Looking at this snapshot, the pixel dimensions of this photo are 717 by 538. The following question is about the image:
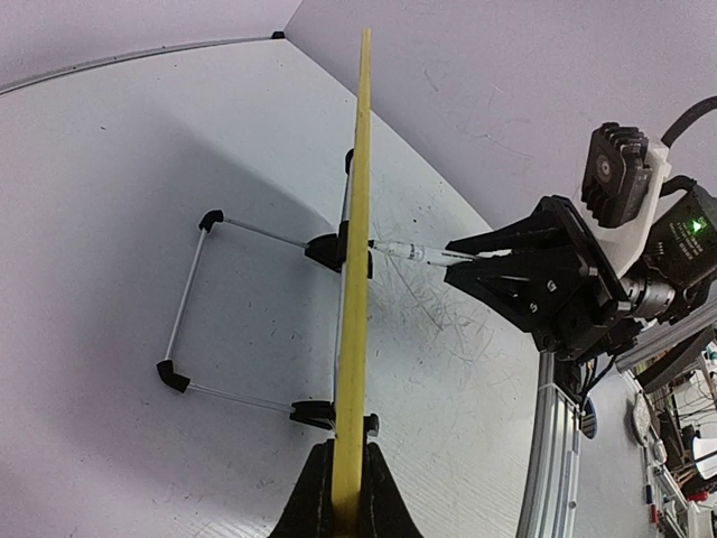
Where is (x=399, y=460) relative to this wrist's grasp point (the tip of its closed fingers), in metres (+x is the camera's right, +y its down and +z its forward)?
(0.044, 0.121, 0.207)

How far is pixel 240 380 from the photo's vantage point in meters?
0.264

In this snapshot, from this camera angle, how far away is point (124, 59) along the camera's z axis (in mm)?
376

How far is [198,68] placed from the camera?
1.447 feet

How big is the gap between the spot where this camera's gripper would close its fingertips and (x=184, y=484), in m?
0.173

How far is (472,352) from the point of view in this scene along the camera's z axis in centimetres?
44.4

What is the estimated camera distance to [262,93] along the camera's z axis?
1.615ft

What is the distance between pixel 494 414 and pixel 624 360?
56.1 cm

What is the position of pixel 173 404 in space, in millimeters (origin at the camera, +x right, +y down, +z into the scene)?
(-118, 95, 225)

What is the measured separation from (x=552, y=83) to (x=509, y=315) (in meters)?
0.523

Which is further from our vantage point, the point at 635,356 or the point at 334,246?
the point at 635,356

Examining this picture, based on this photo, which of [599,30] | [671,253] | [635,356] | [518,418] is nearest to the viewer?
[671,253]

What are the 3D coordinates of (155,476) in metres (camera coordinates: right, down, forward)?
(-0.120, 0.133, 0.191)

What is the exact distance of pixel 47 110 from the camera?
27.3 centimetres

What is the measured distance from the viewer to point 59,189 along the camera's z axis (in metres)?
0.248

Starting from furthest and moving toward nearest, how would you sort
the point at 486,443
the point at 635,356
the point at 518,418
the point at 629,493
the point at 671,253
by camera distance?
the point at 635,356
the point at 629,493
the point at 518,418
the point at 486,443
the point at 671,253

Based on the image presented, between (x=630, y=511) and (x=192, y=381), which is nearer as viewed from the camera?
(x=192, y=381)

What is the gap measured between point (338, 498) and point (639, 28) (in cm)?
73.8

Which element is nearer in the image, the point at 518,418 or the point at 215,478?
the point at 215,478

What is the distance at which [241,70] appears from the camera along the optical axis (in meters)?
0.497

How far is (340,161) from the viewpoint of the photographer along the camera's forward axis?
502 mm

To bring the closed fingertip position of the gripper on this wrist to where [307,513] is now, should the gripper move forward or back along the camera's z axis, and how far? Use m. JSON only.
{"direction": "back", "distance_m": 0.033}

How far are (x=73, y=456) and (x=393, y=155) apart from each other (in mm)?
582

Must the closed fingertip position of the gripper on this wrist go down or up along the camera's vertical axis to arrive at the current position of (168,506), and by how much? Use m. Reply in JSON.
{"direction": "down", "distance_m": 0.099}

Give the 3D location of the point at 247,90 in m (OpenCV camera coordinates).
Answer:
(-0.140, -0.236, 0.477)

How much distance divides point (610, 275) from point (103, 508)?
0.332m

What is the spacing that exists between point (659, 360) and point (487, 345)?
3.162ft
